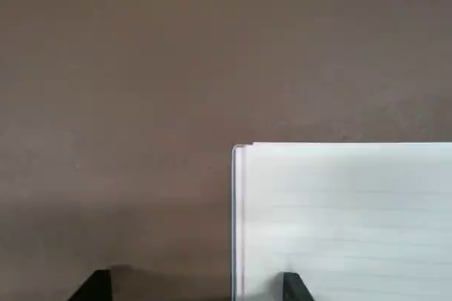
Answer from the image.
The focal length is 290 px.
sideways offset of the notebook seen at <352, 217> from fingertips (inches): 3.1 to the right
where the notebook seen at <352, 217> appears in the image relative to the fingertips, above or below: above
